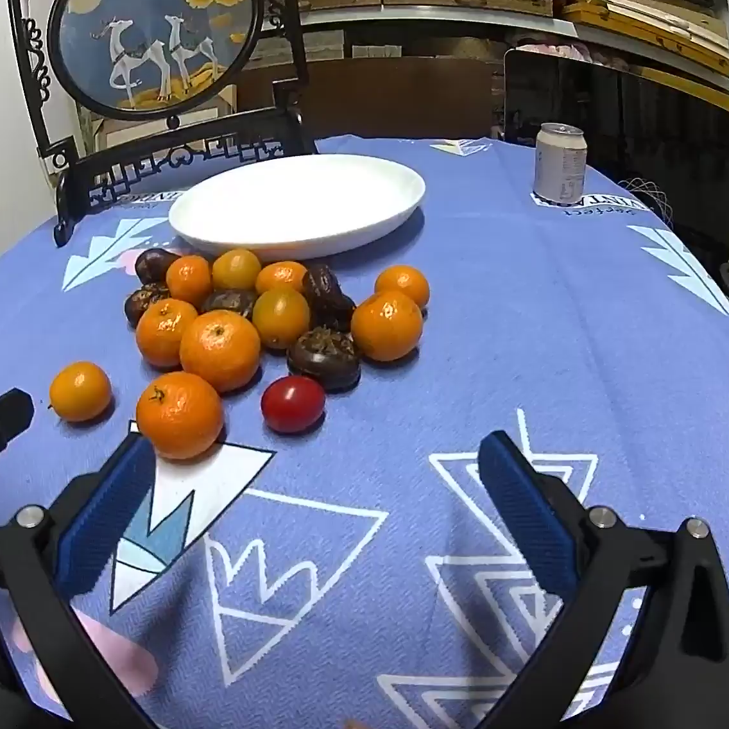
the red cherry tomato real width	1.2 inches.
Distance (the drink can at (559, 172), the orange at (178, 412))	17.5 inches.
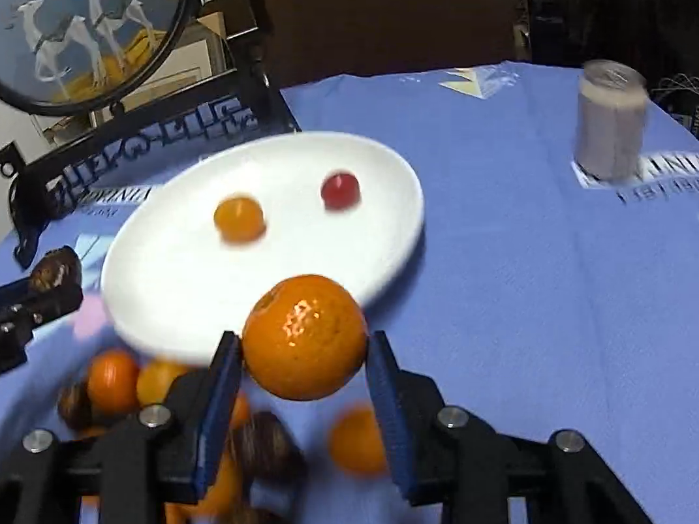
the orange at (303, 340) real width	1.5 inches.
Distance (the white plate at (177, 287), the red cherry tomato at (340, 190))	5.9 inches.
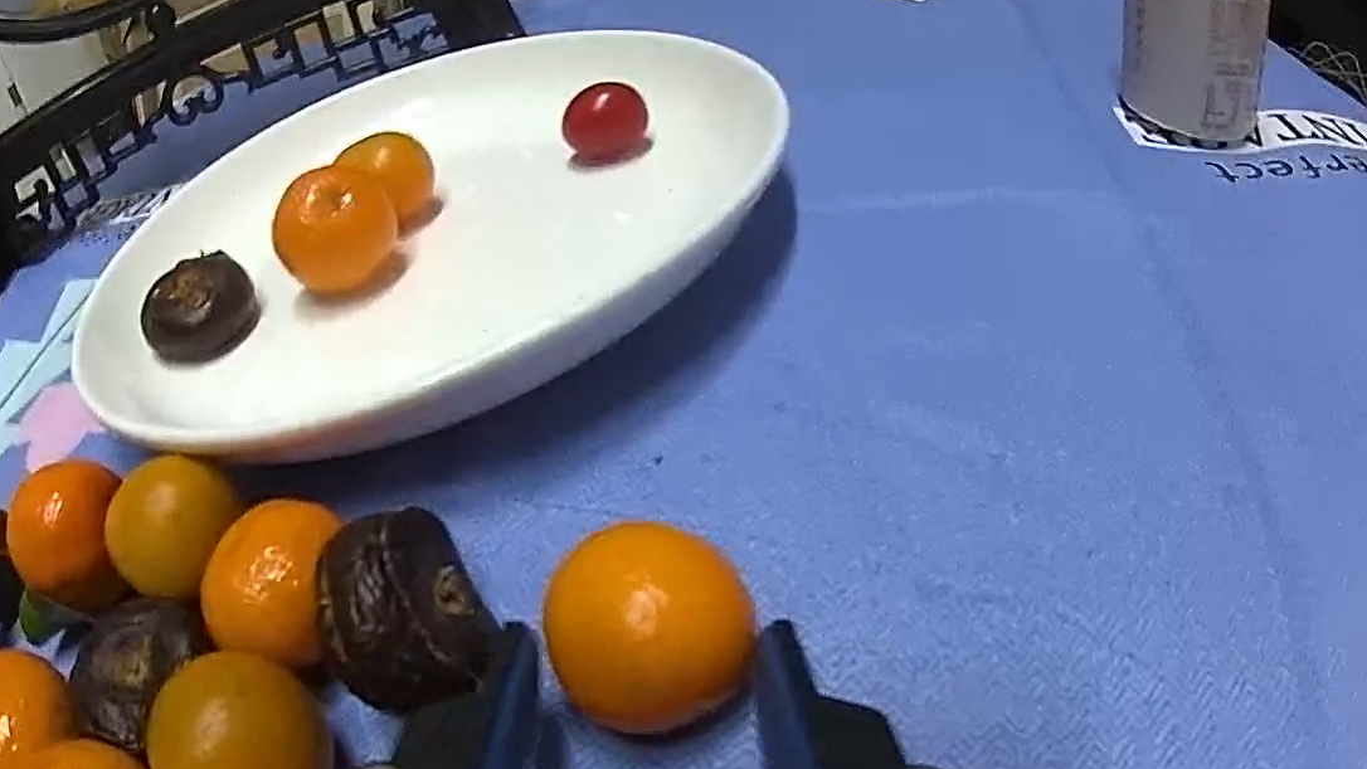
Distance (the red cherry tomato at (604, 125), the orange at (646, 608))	7.7 inches.
